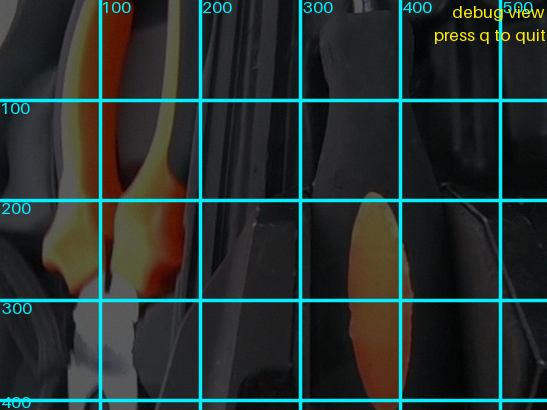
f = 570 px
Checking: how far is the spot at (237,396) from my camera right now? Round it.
In camera coordinates, the spot at (237,396) has a depth of 0.06 meters.
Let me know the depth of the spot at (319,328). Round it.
Judging by eye, the spot at (319,328) is 0.08 meters from the camera.
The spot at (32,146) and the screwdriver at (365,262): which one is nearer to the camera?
Comparing how far the spot at (32,146) and the screwdriver at (365,262) are from the camera, the nearer is the screwdriver at (365,262).
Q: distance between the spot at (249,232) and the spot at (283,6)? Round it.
The distance of the spot at (249,232) from the spot at (283,6) is about 0.06 meters.
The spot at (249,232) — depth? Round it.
Measured from the camera, the spot at (249,232) is 0.08 meters away.
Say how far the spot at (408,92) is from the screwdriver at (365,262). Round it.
In the real scene, the spot at (408,92) and the screwdriver at (365,262) are separated by 0.03 meters, point to point.
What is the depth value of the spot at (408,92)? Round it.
The camera's distance to the spot at (408,92) comes out to 0.09 meters.
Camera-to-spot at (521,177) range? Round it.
The spot at (521,177) appears at a camera distance of 0.09 meters.
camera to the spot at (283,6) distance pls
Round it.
In camera coordinates, the spot at (283,6) has a depth of 0.12 meters.
